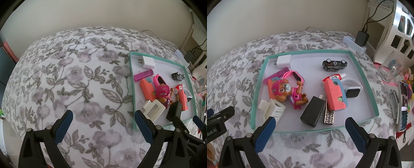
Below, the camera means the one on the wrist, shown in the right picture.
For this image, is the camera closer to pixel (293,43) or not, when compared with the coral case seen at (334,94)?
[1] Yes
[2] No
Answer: [2] No
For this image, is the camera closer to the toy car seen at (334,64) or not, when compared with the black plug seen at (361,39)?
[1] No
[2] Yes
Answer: [2] Yes
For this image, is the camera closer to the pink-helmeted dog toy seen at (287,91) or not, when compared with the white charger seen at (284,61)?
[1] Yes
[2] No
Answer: [1] Yes
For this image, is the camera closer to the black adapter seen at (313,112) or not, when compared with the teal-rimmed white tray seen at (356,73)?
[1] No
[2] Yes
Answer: [2] Yes
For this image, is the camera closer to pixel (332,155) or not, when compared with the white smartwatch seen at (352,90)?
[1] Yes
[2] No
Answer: [1] Yes
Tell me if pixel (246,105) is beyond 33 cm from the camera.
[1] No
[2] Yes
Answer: [1] No
